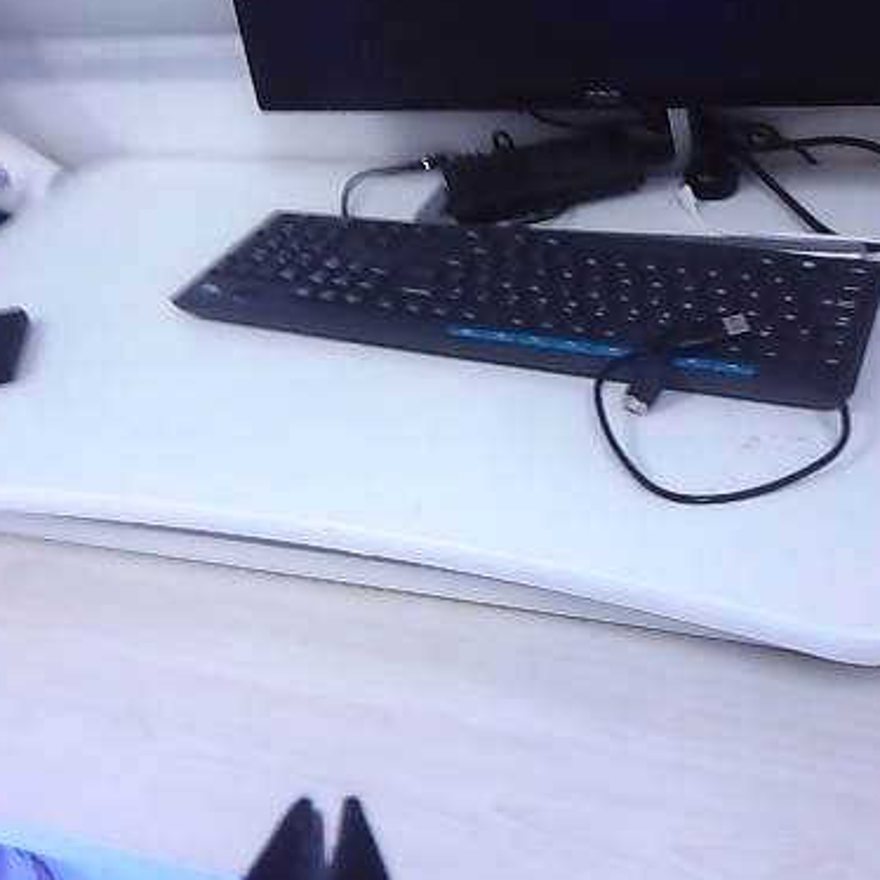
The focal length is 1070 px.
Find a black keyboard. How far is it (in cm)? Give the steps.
Location: (565, 302)
Edges: (223, 257), (867, 337)
Apparent size = sqrt((867 - 223)^2 + (337 - 257)^2) = 649 px
True size ≈ 43.2 cm
Depth = focal length * true size / apparent size = 1070 * 43.2 / 649 = 71.2 cm
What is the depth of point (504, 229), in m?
0.738
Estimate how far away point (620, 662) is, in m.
0.521
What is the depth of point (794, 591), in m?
0.468
